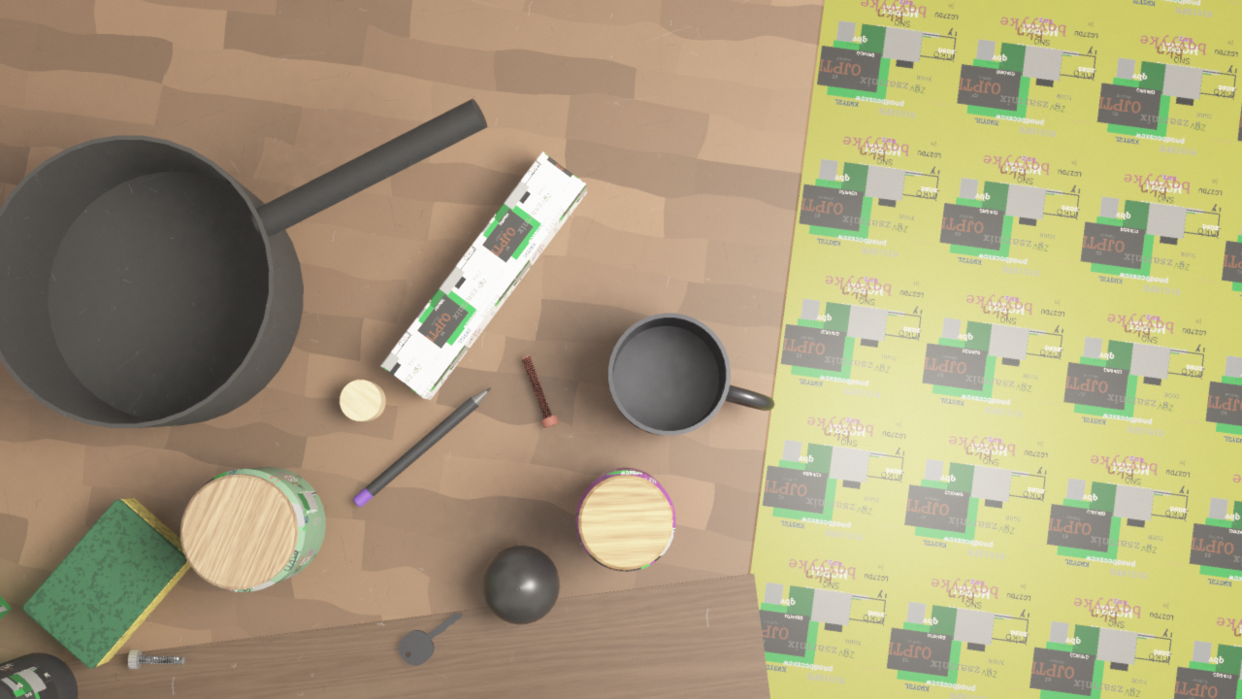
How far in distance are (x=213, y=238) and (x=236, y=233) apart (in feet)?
0.056

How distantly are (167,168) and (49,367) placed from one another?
0.169 metres

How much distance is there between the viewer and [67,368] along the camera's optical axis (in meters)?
1.166

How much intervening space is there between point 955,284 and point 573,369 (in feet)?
3.503

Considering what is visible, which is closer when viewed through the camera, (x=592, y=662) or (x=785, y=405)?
(x=592, y=662)

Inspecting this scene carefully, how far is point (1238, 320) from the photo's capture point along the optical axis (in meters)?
2.116

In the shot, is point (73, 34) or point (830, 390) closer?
point (73, 34)

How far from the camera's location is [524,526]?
1168 millimetres

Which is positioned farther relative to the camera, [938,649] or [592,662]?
[938,649]

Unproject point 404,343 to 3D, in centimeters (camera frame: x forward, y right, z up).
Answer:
(113.2, -15.7, 0.5)

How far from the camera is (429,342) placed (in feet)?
3.715

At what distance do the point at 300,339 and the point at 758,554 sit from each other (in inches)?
41.51

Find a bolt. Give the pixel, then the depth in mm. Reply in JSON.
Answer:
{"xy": [539, 394], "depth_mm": 1165}

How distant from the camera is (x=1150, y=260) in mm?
2120

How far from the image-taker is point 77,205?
116.1 centimetres

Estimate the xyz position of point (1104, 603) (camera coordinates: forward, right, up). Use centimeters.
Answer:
(209.5, 64.6, -33.9)

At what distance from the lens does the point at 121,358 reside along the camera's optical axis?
1.171 meters

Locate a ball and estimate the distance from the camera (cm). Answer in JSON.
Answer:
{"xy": [520, 584], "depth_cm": 110.8}

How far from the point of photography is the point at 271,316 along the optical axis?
3.507ft
